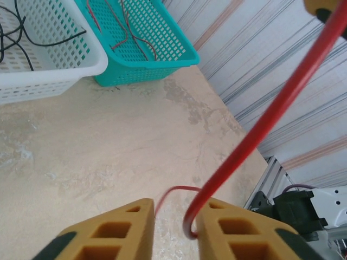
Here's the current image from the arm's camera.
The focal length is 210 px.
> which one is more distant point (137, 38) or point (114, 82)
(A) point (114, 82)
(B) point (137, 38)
(B)
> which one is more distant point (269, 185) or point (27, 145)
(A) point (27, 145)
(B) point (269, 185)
(B)
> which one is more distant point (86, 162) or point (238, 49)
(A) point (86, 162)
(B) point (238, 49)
(B)
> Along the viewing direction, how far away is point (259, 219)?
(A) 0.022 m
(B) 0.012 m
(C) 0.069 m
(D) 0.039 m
(C)
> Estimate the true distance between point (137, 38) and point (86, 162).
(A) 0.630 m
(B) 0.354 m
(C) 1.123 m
(B)
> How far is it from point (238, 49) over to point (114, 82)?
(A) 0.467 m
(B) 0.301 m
(A)
